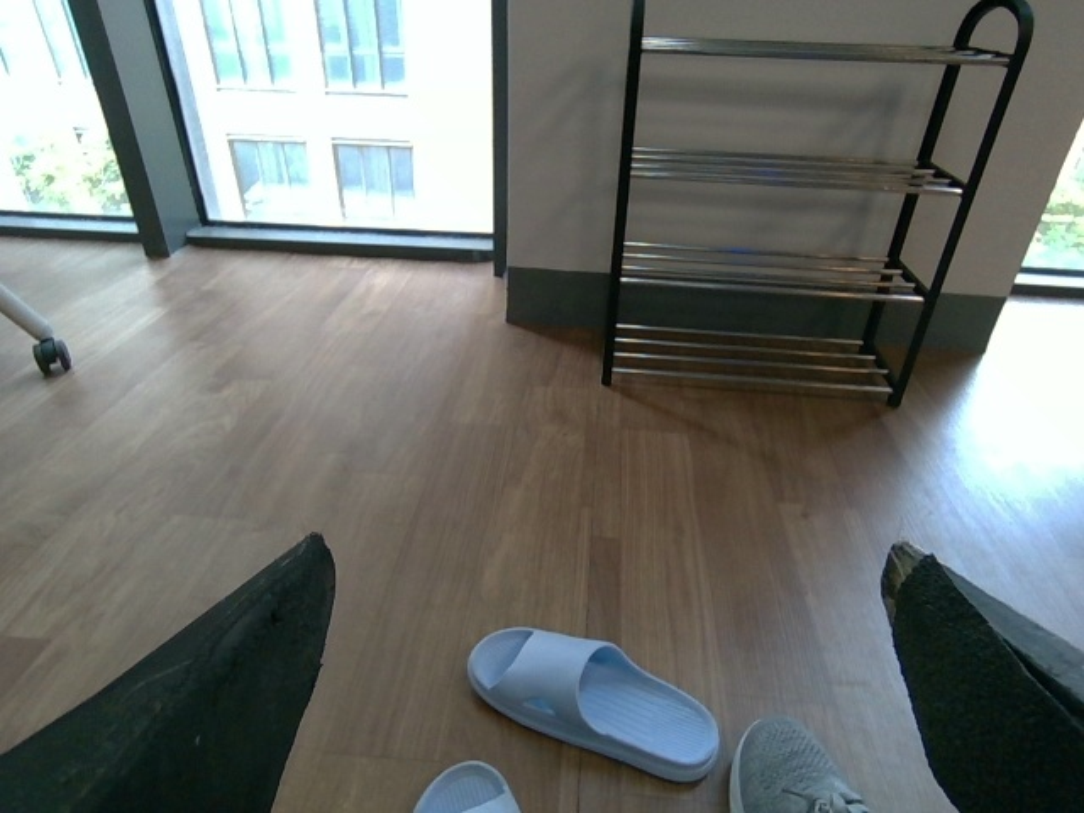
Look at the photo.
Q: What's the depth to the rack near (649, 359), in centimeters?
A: 121.4 cm
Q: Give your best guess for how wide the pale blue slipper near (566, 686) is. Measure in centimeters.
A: 9.3 cm
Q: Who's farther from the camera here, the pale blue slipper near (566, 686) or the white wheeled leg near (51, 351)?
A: the white wheeled leg
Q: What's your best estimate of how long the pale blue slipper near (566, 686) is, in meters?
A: 0.237 m
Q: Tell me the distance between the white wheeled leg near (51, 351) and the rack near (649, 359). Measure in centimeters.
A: 110.1 cm
